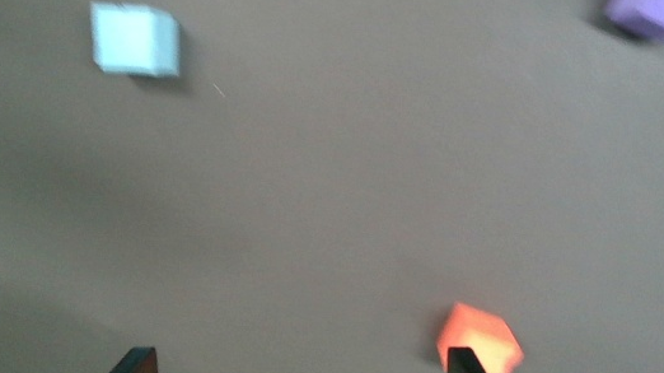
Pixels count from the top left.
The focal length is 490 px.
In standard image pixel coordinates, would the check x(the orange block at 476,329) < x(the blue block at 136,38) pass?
no
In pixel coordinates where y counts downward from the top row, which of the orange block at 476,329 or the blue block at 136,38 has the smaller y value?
the blue block
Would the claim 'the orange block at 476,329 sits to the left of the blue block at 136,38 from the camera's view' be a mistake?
yes
